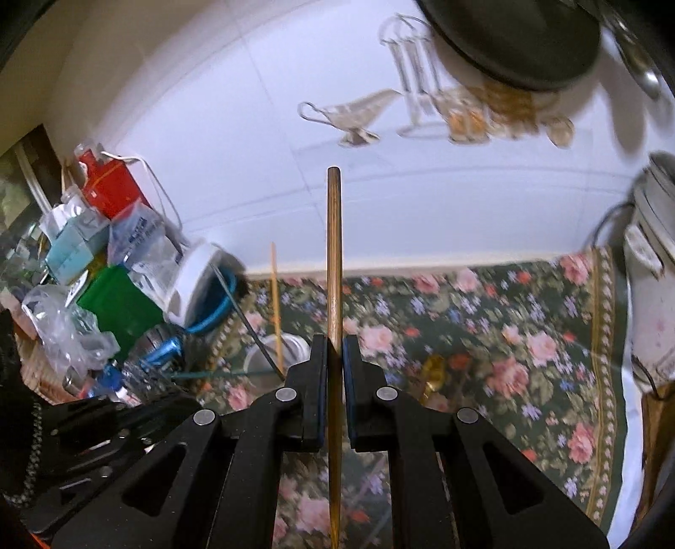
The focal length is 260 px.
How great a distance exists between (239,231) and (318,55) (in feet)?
1.195

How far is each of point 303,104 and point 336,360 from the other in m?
0.322

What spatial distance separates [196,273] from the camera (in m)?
0.430

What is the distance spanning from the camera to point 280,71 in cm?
25.5

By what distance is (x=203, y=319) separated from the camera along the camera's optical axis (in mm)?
510

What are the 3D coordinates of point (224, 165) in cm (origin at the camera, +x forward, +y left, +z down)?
(39.0, 18.1, -19.4)

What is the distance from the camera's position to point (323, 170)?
358 millimetres

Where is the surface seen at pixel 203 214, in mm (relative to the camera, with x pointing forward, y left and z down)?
(493, 268, -136)

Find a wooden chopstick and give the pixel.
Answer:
(334, 237)

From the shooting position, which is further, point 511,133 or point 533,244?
point 533,244

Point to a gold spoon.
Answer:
(435,372)

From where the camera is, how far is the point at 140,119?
1.103 feet

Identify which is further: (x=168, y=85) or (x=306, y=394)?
(x=168, y=85)

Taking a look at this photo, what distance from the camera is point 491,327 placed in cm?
33.5

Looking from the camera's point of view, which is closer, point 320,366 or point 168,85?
point 320,366

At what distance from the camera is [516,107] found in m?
0.201

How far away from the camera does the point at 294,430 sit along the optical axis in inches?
2.63

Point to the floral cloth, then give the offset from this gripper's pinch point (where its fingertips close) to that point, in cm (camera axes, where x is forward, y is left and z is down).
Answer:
(527, 338), offset (16.7, -29.1, 5.1)

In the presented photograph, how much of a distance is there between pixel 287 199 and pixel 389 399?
1.276 ft

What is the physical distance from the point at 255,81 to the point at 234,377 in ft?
1.569
